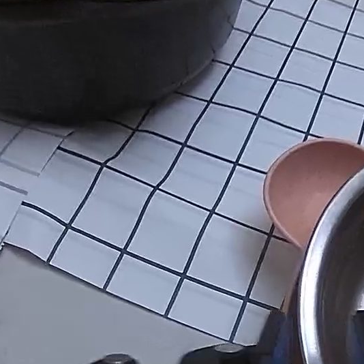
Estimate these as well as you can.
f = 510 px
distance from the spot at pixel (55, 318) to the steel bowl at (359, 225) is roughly 0.174 m
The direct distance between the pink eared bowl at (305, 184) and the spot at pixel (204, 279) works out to 0.079 m.
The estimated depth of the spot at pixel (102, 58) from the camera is 0.292 m.
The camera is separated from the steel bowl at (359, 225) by 0.224 m.
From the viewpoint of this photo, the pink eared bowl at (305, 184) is 0.271 m away.
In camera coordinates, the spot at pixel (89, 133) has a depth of 0.353 m.
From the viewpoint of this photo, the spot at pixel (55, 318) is 0.278 m away.
